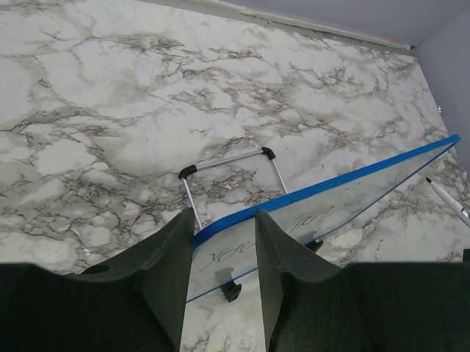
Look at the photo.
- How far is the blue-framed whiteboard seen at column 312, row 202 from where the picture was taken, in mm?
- About 193 millimetres
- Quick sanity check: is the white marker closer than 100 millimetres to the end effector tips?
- No
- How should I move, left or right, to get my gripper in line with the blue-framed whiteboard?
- Right
